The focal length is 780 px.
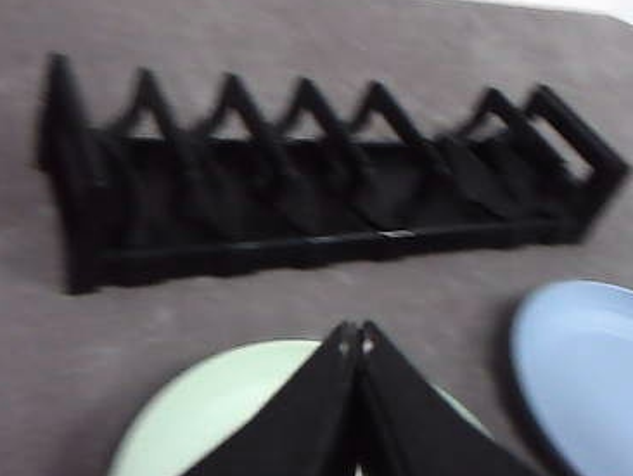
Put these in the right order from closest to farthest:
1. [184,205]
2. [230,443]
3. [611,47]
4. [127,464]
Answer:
[230,443], [127,464], [184,205], [611,47]

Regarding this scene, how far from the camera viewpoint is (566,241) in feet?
2.014

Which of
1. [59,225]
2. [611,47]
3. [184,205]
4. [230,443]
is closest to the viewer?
[230,443]

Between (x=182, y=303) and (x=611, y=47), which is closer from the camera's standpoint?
(x=182, y=303)

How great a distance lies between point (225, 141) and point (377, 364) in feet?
1.434

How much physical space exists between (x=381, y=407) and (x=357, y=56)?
677 millimetres

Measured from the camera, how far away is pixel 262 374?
404mm

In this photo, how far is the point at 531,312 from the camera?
0.509 meters

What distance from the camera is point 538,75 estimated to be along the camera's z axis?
85.6cm

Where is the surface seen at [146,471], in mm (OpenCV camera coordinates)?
(-73, 100, 351)

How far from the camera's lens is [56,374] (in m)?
0.390

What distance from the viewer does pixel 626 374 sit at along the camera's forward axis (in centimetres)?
51.8

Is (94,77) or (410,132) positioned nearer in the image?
(410,132)

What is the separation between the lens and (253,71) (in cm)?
66.3

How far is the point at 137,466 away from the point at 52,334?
0.094 metres

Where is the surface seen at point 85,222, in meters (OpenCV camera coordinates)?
(-0.116, -0.008, 0.403)

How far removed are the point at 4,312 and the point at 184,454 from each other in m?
0.120

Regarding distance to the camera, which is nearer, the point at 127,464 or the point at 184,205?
the point at 127,464

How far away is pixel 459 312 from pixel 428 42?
40.4cm

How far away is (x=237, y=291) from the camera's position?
467 mm

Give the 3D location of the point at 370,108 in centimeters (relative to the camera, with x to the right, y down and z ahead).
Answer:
(3.9, -9.4, 56.0)

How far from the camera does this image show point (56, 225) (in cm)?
46.1

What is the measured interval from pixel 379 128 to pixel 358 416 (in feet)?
1.837
